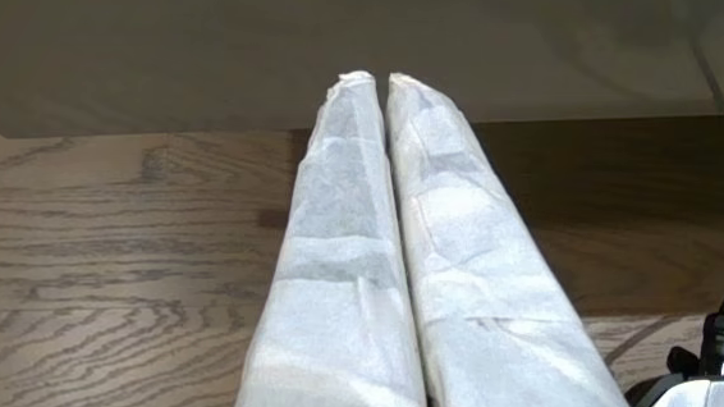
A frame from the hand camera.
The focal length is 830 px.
The point at (670, 254) has a depth from the camera of 886 millimetres.
The estimated depth of the point at (70, 216) from the camera is 878 millimetres.
The point at (617, 284) and the point at (670, 254) are 66 millimetres apart.
The point at (661, 399) has a depth from the camera of 609 millimetres.
